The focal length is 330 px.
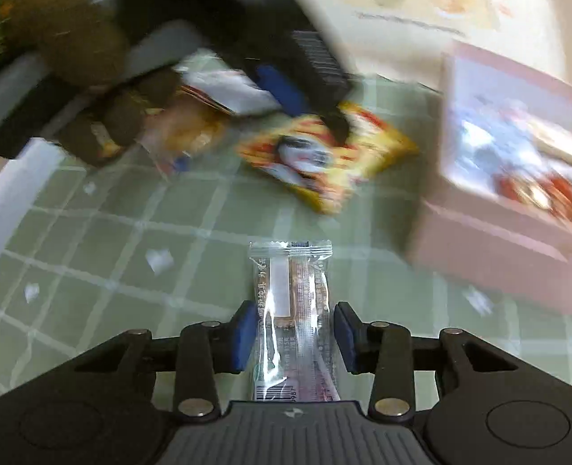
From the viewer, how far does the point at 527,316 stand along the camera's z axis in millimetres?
159

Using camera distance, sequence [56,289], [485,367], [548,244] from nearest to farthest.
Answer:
[485,367]
[548,244]
[56,289]

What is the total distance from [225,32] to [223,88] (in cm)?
13.1

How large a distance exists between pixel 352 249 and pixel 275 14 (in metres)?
0.14

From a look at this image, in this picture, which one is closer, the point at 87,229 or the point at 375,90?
the point at 87,229

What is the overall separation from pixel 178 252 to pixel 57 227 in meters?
0.12

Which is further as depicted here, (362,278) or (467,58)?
(467,58)

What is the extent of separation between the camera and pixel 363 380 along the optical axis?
138 millimetres

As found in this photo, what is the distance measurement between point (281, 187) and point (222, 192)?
0.04 metres

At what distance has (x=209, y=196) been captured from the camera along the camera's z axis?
22.9 centimetres

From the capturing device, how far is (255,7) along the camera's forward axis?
0.336 feet

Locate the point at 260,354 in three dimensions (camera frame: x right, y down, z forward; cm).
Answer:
(-1.1, 5.3, 13.9)

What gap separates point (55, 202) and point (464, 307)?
1.050 ft

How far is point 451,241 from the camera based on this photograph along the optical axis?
15.5cm

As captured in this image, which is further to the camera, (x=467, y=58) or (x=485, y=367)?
(x=467, y=58)

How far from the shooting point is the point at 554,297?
14.7 cm

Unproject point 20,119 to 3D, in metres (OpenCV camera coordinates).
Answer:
(-0.114, -0.048, 0.103)

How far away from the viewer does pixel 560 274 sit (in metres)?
0.13

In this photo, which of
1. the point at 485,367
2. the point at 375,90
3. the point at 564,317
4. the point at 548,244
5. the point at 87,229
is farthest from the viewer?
the point at 375,90

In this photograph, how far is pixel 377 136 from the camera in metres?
0.22

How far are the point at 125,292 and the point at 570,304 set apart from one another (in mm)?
276

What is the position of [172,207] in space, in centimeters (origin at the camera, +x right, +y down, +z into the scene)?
(-8.0, -1.8, 22.5)

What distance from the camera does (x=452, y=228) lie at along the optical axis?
14.8 cm
